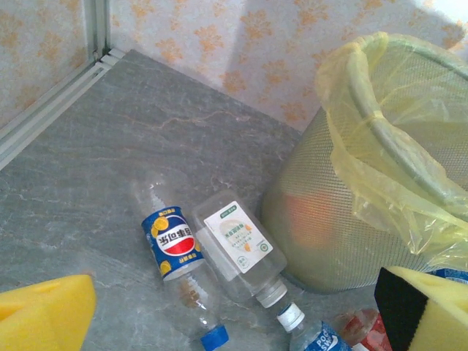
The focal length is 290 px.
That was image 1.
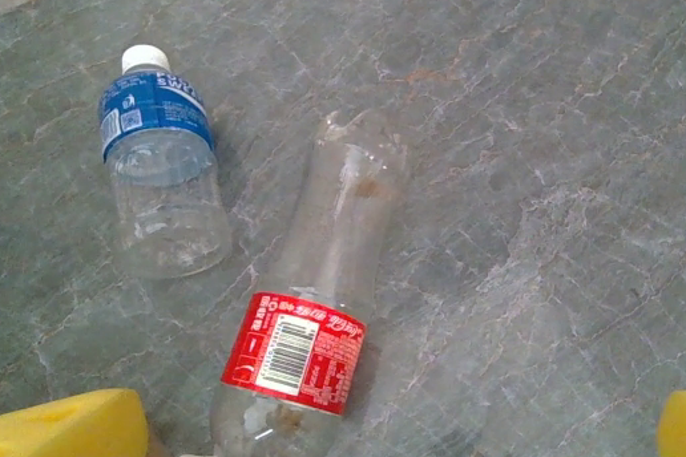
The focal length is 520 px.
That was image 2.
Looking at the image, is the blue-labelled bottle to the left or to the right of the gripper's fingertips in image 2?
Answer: Left
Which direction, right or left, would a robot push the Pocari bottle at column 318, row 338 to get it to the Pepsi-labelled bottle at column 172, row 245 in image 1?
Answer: Left
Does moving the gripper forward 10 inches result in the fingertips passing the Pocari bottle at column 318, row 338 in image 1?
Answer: Yep
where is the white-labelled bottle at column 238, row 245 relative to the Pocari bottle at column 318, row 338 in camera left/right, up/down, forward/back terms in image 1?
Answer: 3.8 inches left, 4.0 inches up and 1.6 inches forward
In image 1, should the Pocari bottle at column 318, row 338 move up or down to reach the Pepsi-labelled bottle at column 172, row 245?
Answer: Up
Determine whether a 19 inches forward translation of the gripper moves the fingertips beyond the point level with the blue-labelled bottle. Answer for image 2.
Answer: Yep
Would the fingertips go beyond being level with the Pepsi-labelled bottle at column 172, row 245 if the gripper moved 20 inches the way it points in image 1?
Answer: Yep
